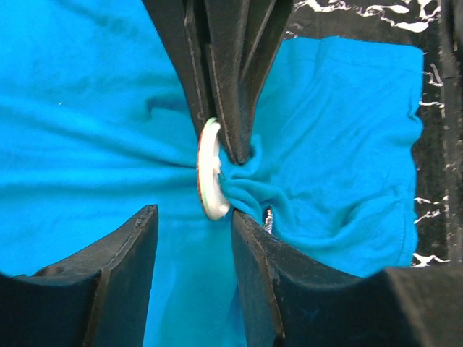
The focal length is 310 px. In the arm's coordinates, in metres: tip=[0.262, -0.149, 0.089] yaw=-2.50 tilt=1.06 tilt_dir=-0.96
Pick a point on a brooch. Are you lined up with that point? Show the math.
Brooch: pixel (210, 170)
Going straight down, the gripper lands at: (193, 213)
Error right in the picture ≈ 0.005 m
Error up in the picture ≈ 0.014 m
Picture right, in the arm's axes = (cos(yaw), sin(yaw)) = (cos(-2.50), sin(-2.50)) = (-0.801, -0.598)
Picture up, in the arm's axes = (-sin(yaw), cos(yaw)) = (0.598, -0.801)
Move = error right × picture right + error up × picture up = 0.005 × (-0.801, -0.598) + 0.014 × (0.598, -0.801) = (0.004, -0.014) m
Target = tip + move = (0.262, -0.149) + (0.004, -0.014) = (0.266, -0.163) m
Length of the move = √(0.004² + (-0.014)²) = 0.015 m
Lined up (within 0.02 m)? 0.015 < 0.02, so yes
